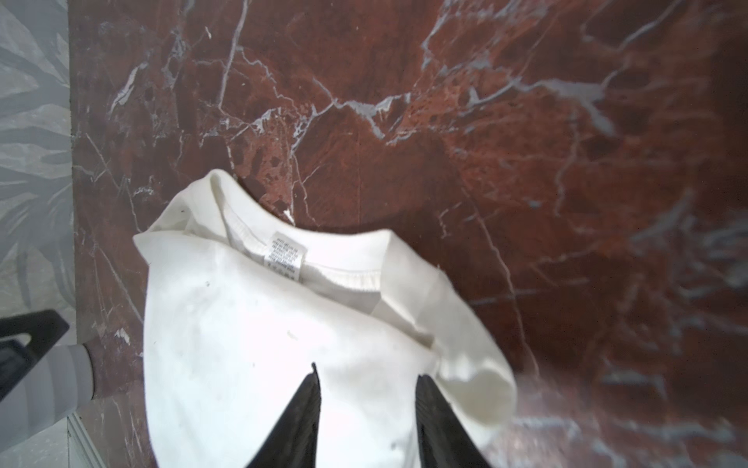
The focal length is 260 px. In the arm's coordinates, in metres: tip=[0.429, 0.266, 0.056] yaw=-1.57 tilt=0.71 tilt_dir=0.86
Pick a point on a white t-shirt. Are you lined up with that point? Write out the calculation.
White t-shirt: pixel (372, 316)
Where the gripper would land if lowered straight down: (391, 358)
Gap right in the image ≈ -0.014 m
Gap up in the image ≈ 0.013 m
Image right, in the arm's axes = (cos(yaw), sin(yaw)) = (cos(-1.57), sin(-1.57)) = (0.001, -1.000)
Image up, in the arm's axes = (-sin(yaw), cos(yaw)) = (1.000, 0.001)
Move = gap right × image right + gap up × image up = -0.014 × (0.001, -1.000) + 0.013 × (1.000, 0.001) = (0.013, 0.014) m
Goal = tip + move = (0.429, 0.266) + (0.013, 0.014) = (0.442, 0.280) m
Distance to move = √(0.013² + 0.014²) = 0.019 m
Lined up (within 0.02 m)? 0.019 < 0.02, so yes
